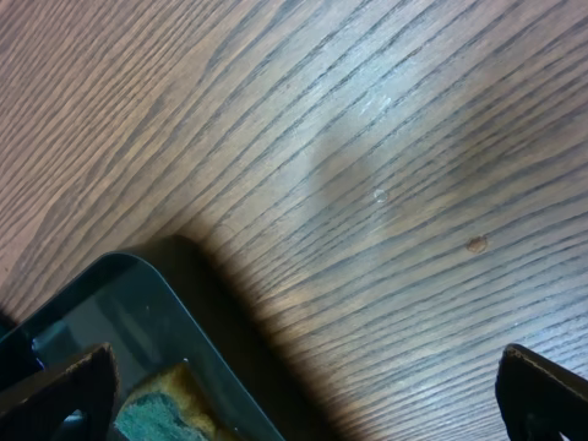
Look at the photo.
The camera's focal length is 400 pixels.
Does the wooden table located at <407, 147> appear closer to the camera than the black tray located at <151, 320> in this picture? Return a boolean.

True

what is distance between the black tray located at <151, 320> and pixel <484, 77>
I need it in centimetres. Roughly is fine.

23 cm

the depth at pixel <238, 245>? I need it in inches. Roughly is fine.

9 in

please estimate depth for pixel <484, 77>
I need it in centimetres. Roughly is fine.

16 cm

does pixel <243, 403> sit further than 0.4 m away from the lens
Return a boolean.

False

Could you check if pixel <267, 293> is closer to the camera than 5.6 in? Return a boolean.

False

